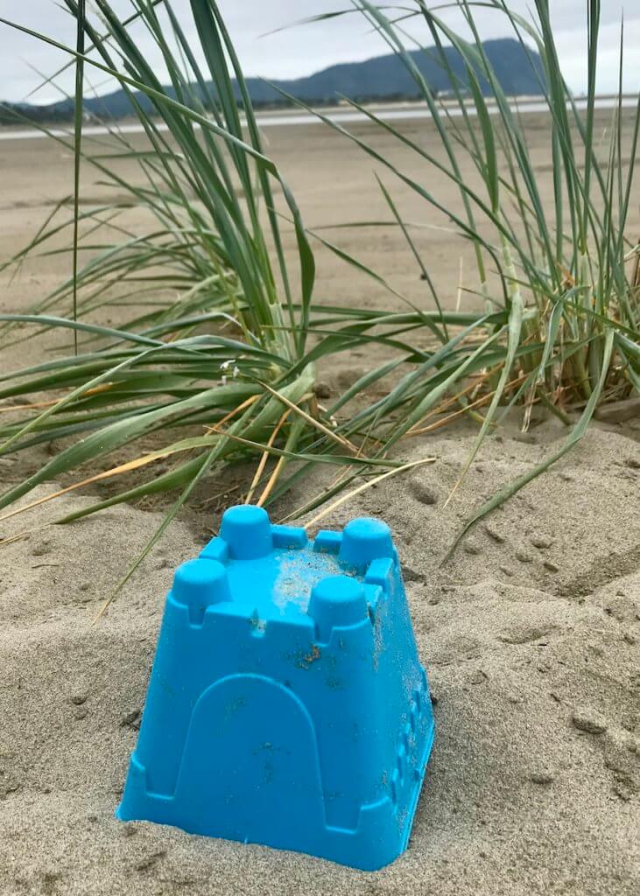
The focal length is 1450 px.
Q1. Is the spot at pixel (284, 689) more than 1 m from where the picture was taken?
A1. No.

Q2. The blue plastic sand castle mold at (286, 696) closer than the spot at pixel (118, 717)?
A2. Yes.

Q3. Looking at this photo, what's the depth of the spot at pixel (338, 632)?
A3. Approx. 70.6 cm.

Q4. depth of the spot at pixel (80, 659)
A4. Approx. 87.7 cm.

